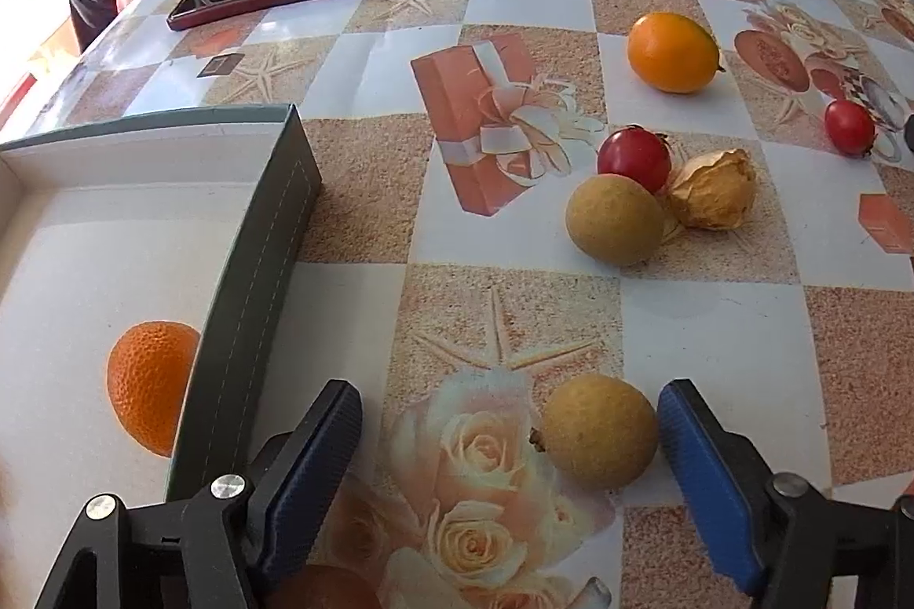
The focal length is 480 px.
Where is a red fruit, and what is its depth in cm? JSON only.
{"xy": [635, 154], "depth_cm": 14.0}
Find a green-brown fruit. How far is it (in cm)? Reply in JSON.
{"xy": [600, 431], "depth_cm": 9.6}
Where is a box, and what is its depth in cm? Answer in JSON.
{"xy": [168, 228], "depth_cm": 14.7}
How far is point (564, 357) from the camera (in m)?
0.127
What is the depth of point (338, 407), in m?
0.101
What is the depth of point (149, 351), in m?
0.089
